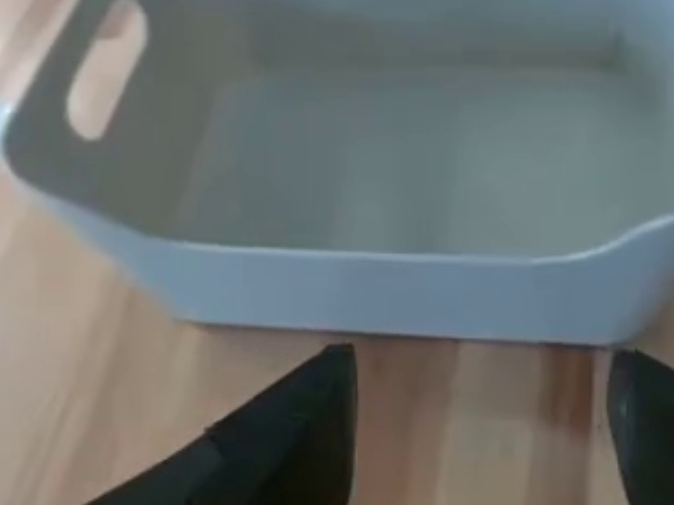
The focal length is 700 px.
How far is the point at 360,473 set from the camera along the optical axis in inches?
8.34

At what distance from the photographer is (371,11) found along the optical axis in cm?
28.5

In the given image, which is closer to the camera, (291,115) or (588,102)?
(588,102)

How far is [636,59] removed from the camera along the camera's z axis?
271 mm

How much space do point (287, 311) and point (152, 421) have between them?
5.8cm

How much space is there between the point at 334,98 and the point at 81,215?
0.444ft

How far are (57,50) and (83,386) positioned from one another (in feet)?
0.36

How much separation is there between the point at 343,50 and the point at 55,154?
0.13 meters

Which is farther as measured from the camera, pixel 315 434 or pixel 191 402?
pixel 191 402

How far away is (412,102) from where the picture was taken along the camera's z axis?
285mm

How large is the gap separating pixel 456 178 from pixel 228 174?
0.298ft

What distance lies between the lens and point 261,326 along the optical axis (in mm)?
248

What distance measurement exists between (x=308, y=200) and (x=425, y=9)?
0.09 metres

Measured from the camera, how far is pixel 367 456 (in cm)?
21.4

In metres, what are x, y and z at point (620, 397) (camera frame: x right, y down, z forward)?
(0.041, 0.021, 0.097)

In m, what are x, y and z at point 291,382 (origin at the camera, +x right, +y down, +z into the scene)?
(-0.006, 0.017, 0.092)

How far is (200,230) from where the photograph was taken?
10.70 inches

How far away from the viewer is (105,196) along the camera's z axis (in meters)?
0.23

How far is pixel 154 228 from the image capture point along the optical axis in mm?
263

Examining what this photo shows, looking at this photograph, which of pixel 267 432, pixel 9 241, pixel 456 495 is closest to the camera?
pixel 267 432

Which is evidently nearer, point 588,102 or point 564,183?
point 564,183

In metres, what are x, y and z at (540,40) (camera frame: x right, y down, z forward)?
(0.083, -0.087, 0.279)

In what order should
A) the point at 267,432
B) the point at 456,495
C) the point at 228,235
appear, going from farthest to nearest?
the point at 228,235 > the point at 456,495 > the point at 267,432
